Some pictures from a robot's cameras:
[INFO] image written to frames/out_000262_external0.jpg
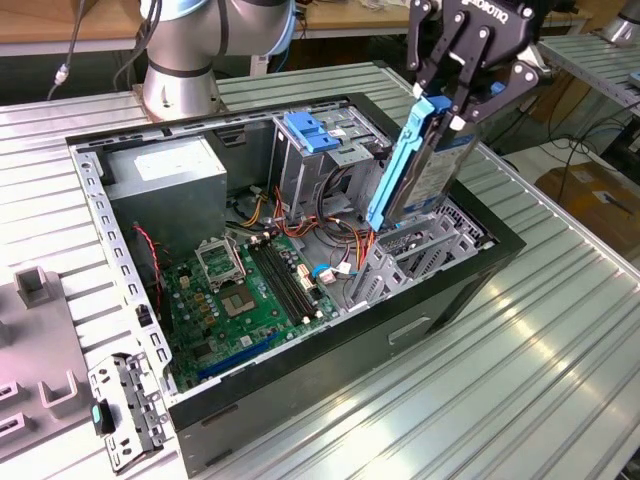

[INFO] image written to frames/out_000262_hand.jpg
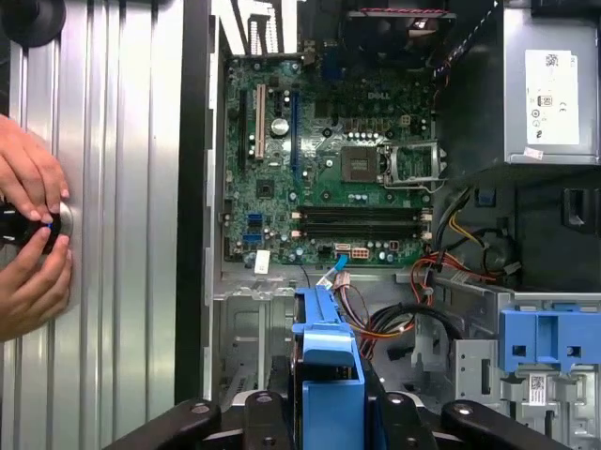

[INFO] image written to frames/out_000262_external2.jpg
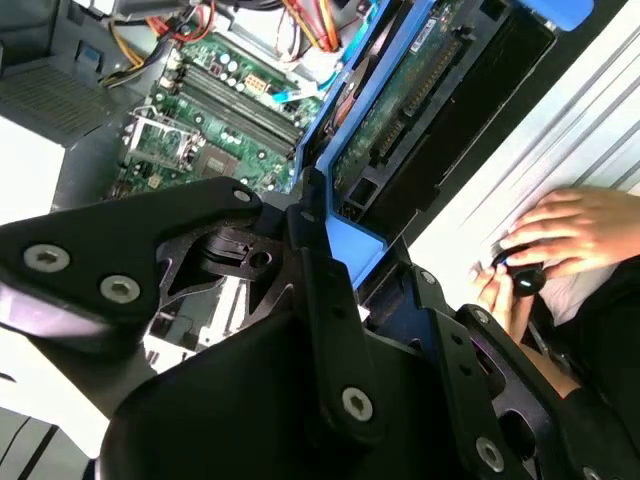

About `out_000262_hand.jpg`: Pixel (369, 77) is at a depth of 44.3 cm.
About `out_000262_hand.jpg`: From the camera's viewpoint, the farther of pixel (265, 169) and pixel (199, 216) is pixel (265, 169).
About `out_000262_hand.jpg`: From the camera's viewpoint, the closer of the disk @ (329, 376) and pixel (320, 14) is the disk @ (329, 376).
